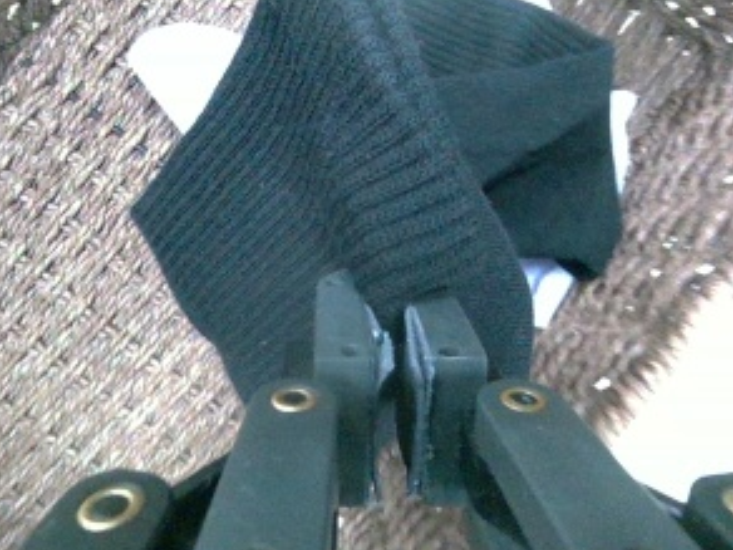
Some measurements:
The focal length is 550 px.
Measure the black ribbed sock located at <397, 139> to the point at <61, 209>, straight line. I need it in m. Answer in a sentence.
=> As the crow flies, the black ribbed sock located at <397, 139> to the point at <61, 209> is 0.188 m.
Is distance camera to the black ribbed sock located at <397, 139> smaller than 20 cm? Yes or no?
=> Yes
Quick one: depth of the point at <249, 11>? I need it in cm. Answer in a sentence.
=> The distance between the lens and the point at <249, 11> is 23.7 cm.
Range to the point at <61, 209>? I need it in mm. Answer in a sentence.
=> Relative to the camera, the point at <61, 209> sits at a depth of 230 mm.
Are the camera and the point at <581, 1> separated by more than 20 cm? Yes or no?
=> Yes
